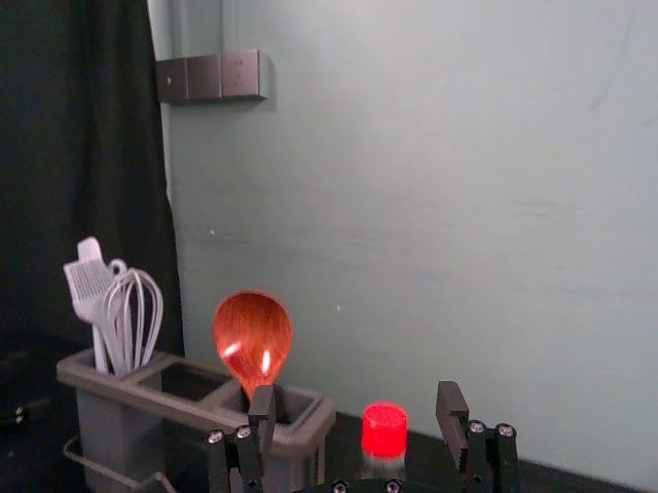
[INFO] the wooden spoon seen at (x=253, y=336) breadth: 2.4 in
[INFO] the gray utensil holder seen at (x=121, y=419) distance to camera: 12.7 in
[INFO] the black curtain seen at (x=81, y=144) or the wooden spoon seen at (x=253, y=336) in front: the wooden spoon
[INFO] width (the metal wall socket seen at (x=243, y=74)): 3.3 in
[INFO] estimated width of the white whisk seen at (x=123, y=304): 1.9 in
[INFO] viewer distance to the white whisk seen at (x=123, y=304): 13.6 in
